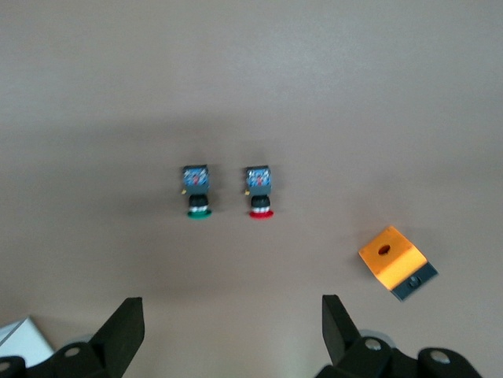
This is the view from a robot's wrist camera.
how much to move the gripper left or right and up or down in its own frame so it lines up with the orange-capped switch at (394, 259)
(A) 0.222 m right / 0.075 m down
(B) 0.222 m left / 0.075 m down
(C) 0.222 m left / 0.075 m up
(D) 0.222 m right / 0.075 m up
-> (A)
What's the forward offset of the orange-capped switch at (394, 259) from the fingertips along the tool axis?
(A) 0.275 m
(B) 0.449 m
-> (A)
